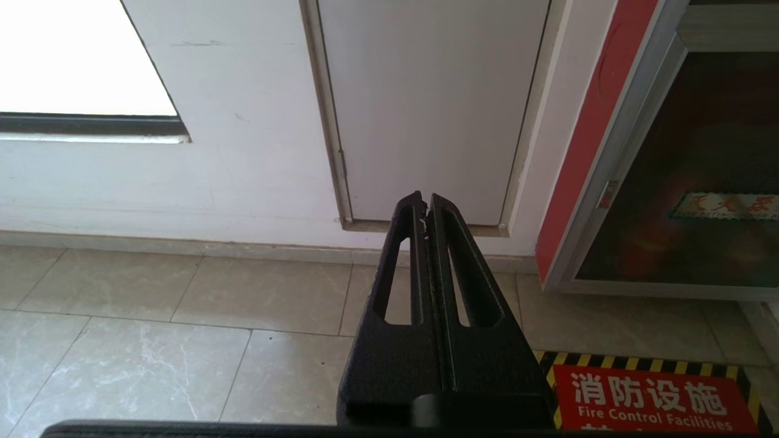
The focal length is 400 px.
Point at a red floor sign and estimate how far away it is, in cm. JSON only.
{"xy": [612, 399], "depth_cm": 113.5}
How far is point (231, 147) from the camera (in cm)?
117.0
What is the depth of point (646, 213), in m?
0.95
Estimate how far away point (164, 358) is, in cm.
129.8
